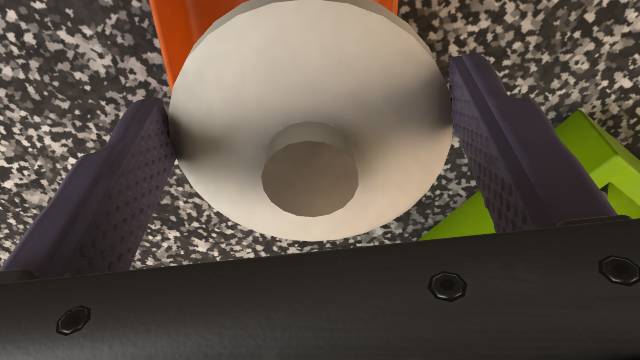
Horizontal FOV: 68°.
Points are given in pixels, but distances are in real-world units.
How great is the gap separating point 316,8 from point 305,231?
0.250 ft

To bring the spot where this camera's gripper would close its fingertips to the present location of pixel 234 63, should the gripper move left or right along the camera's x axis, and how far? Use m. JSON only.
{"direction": "left", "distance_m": 0.019}

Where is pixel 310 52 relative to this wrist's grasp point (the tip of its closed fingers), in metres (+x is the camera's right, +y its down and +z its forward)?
(0.002, -0.010, -0.025)

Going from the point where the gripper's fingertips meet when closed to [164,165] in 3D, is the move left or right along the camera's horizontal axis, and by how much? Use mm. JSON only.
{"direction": "left", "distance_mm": 44}

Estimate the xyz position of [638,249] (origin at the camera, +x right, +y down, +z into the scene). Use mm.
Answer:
(40, 9, 60)

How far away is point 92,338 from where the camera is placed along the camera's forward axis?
0.203 feet

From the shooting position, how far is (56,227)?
0.102 metres

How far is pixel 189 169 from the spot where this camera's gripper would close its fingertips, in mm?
43

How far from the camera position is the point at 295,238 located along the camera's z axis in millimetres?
170

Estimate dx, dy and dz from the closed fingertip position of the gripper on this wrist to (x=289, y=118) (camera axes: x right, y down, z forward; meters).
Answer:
(-0.004, 0.006, -0.016)

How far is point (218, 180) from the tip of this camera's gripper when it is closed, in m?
0.037

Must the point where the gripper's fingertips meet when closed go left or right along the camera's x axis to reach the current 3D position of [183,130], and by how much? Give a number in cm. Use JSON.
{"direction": "left", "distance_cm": 3.7}

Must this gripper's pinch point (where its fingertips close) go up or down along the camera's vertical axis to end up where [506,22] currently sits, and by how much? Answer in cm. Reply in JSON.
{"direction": "up", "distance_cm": 6.4}

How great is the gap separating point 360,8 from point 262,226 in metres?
0.080

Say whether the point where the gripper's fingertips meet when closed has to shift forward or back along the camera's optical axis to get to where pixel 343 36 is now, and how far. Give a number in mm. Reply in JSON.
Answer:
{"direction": "back", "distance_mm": 27}

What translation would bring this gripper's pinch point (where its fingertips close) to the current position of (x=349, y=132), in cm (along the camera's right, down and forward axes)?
(1.3, 1.0, -1.3)

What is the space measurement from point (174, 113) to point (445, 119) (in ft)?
0.269

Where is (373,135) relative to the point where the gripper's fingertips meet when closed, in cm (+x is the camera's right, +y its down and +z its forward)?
(2.0, 1.1, -1.2)

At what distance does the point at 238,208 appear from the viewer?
0.524ft

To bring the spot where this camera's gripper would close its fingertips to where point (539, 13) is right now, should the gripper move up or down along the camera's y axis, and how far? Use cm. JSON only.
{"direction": "up", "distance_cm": 6.8}
